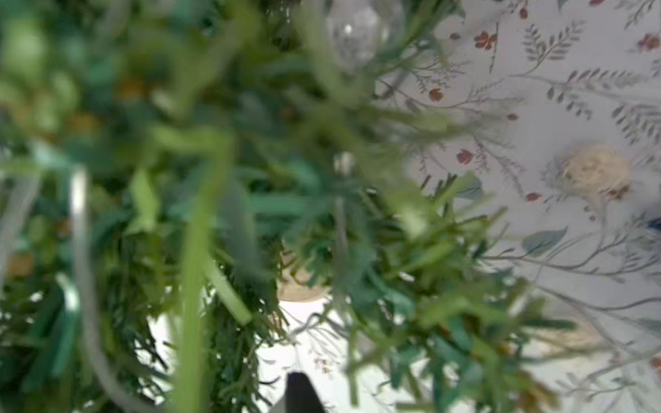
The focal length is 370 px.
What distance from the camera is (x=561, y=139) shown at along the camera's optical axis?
12.85 inches

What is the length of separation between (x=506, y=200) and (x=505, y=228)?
0.023 meters

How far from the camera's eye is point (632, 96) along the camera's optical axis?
0.329 meters

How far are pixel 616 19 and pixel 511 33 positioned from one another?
0.072 metres

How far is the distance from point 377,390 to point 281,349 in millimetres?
76

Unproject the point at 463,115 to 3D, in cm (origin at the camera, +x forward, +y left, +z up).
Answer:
(33.8, -10.5, 7.1)

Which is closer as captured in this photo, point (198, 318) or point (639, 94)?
point (198, 318)

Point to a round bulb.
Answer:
[358, 26]

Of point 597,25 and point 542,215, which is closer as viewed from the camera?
point 542,215

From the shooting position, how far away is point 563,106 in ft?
1.090

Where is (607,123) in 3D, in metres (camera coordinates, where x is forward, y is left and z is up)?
(0.326, -0.199, 0.059)

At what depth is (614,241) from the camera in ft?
1.009

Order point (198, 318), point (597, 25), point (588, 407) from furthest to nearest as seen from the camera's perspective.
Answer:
point (597, 25) > point (588, 407) > point (198, 318)

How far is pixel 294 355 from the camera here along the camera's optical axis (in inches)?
12.03

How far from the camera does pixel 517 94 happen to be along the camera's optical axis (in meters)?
0.338

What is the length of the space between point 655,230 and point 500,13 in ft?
0.627

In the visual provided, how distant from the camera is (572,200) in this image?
316 mm

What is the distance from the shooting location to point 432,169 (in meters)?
0.330
